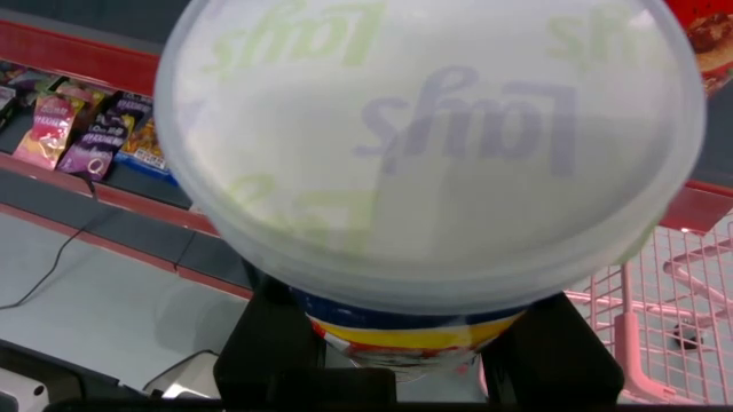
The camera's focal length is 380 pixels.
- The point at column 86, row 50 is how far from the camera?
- ~339 mm.
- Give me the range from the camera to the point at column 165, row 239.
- ~1134 mm.
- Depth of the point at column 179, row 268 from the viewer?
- ~1119 mm.
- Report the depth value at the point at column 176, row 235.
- ~1137 mm.
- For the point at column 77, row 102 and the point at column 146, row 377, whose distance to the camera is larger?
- The point at column 146, row 377.
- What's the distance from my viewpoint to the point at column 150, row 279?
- ~1172 mm.
